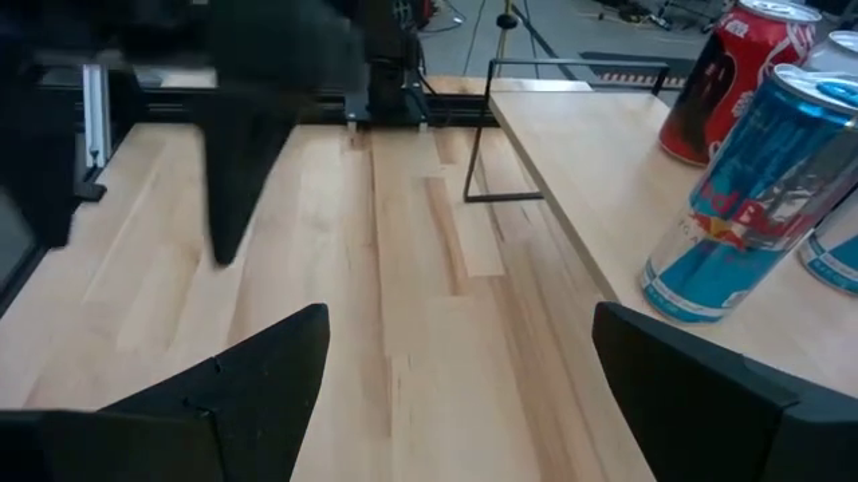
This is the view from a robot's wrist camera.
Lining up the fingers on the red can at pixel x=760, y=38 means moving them 228 millimeters to the right and 85 millimeters up.
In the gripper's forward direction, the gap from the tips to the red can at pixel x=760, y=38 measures 244 millimeters.
